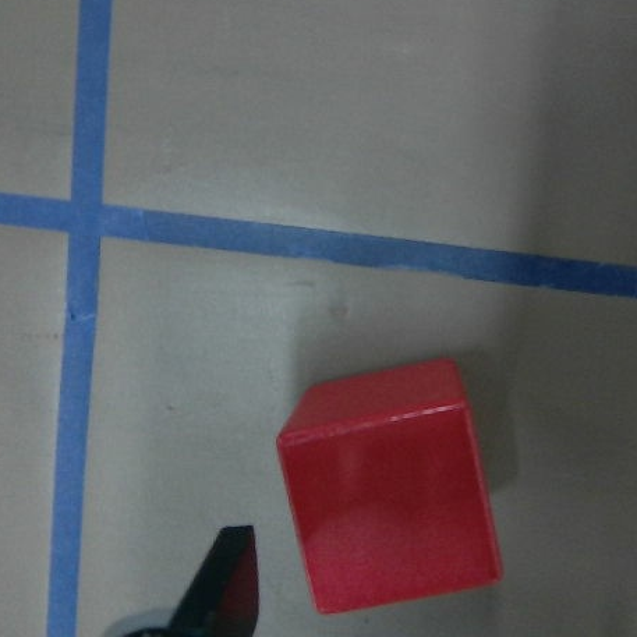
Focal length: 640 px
How much up-down offset separates the red block at x=377, y=448 from the TCP's approach line in the tool frame (mm)? Return JSON. Positive means up. -> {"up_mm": 22}
Which way is the red block at x=377, y=448 from the gripper, left or right? Return JSON. -> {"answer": "left"}
What's the depth to the red block at x=377, y=448 (mm)? Return JSON. -> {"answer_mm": 160}
